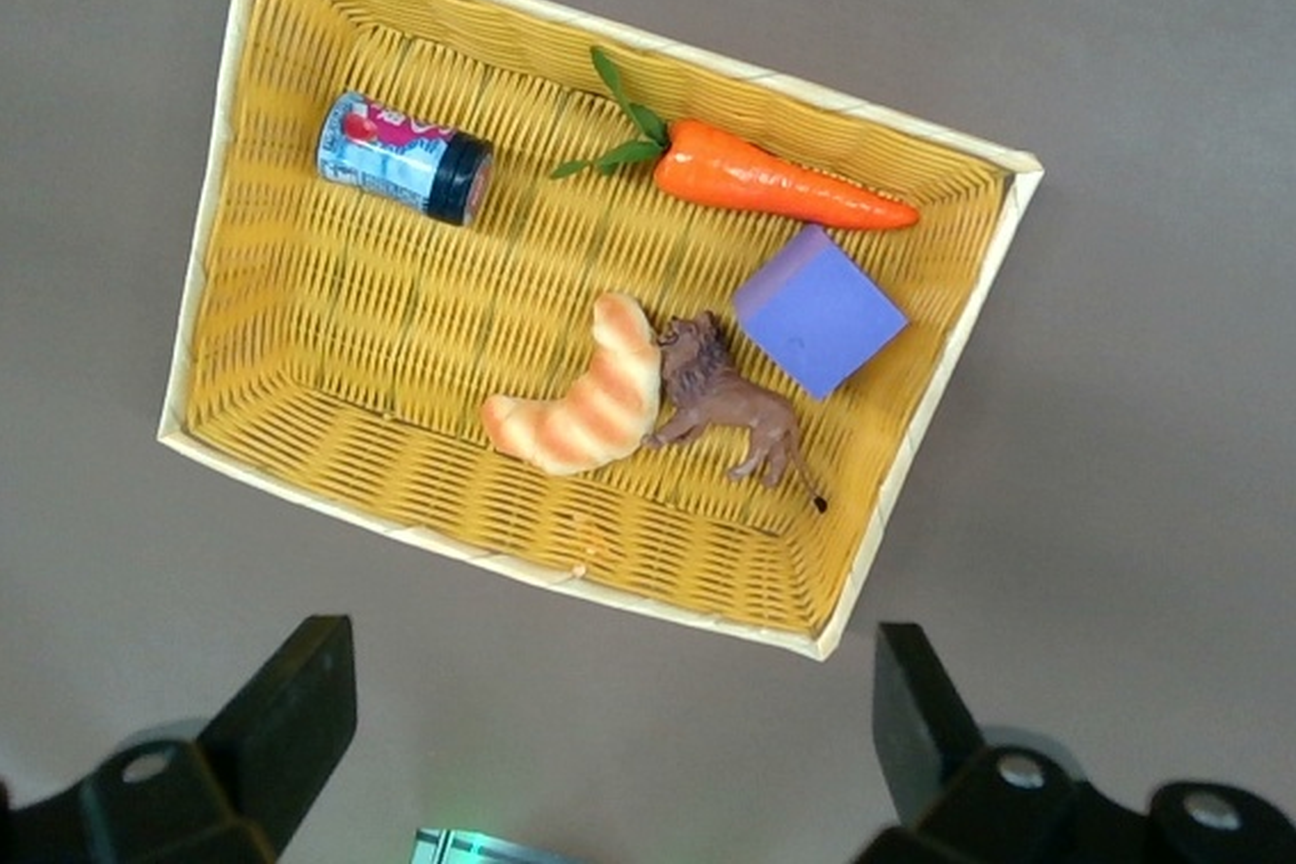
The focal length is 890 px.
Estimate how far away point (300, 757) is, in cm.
12.7
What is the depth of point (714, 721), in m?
0.577
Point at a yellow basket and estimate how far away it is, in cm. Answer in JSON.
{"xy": [401, 339], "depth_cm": 51.5}
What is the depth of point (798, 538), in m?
0.521
